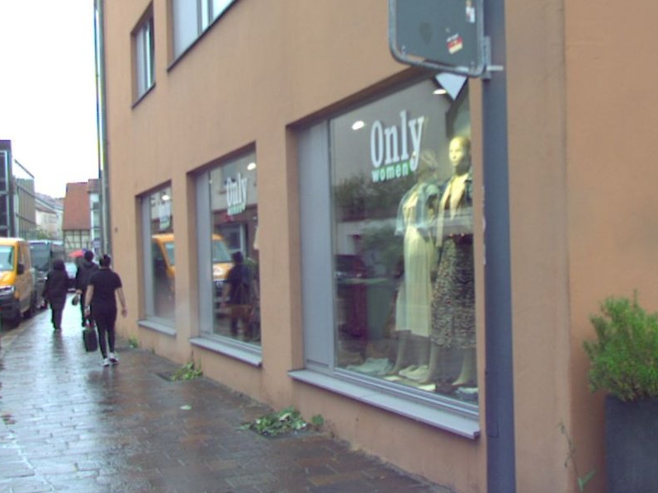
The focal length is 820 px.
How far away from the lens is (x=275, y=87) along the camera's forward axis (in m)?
7.78

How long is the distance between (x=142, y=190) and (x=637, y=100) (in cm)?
1086

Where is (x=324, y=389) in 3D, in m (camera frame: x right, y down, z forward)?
(-0.05, 1.17, 6.91)

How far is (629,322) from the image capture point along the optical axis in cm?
408

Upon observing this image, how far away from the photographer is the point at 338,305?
276 inches

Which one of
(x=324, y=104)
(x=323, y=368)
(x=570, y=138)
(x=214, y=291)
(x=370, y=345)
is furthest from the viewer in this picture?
(x=214, y=291)

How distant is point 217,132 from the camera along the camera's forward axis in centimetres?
964

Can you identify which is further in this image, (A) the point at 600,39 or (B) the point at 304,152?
(B) the point at 304,152

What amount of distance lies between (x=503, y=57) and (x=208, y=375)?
7.11 metres

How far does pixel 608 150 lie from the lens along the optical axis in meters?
4.12

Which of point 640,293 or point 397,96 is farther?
point 397,96

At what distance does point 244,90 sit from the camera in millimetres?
8682

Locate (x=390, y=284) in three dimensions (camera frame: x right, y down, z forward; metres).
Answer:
(0.54, 0.34, 7.56)

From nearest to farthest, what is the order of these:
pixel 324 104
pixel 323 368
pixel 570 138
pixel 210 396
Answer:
pixel 570 138 → pixel 324 104 → pixel 323 368 → pixel 210 396

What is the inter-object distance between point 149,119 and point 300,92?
6594 millimetres

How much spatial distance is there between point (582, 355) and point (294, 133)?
13.5ft

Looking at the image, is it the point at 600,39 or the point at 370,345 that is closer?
the point at 600,39

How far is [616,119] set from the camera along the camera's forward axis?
4.14 m

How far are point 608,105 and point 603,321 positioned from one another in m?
1.01

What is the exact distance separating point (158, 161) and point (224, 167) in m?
3.14

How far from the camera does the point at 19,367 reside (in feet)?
42.9

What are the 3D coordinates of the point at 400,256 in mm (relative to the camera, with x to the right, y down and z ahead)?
(622, 94, 7516)

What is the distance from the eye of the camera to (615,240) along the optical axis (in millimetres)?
4104
